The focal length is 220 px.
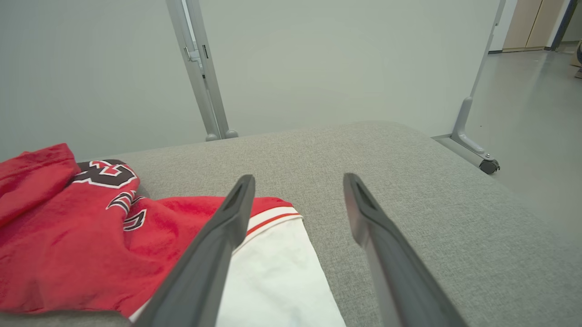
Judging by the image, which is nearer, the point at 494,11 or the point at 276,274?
the point at 276,274

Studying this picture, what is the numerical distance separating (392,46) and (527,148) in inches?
37.70

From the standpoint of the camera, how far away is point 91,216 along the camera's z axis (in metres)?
0.204

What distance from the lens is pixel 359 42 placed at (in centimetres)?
64.9

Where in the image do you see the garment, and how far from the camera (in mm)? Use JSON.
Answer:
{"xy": [82, 235], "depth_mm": 181}

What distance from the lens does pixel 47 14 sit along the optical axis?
0.456 m

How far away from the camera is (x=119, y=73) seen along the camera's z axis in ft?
1.858

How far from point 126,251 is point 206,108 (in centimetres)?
54.8

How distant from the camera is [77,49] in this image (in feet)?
1.684

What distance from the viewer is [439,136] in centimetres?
95.5

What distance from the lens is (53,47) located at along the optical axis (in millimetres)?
496

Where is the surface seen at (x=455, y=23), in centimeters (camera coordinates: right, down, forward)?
(52.8, -44.5, 68.5)

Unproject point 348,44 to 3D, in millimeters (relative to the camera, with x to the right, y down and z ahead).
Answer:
(172, -346, 645)

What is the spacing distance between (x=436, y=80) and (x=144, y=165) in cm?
92.5

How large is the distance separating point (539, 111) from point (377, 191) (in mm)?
1874

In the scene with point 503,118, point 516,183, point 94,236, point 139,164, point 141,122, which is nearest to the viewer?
point 94,236

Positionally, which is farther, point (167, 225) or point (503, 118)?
point (503, 118)

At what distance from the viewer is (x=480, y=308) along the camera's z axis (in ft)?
0.533
